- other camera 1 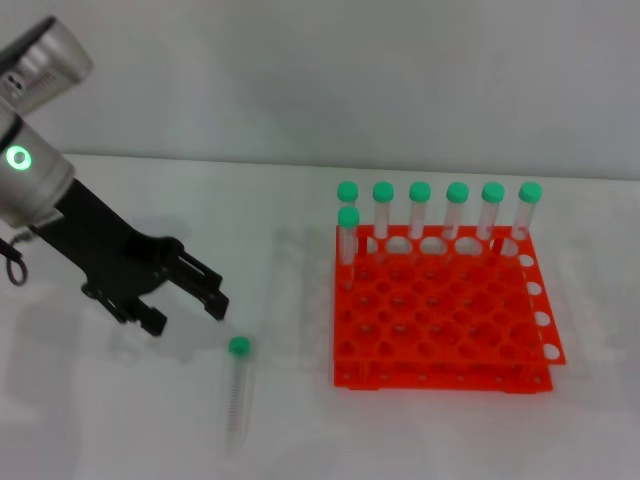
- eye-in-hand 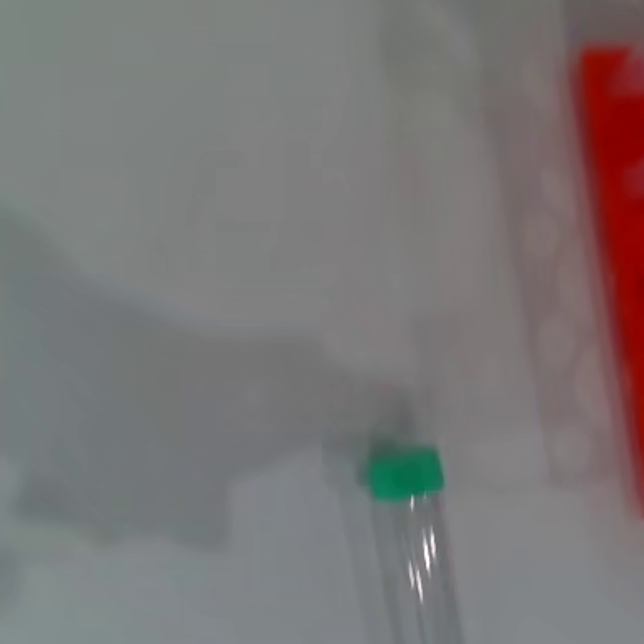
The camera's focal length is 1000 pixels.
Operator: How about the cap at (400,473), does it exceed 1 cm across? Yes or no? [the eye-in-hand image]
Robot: yes
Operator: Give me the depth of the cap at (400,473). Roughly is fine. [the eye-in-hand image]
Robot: approx. 28 cm
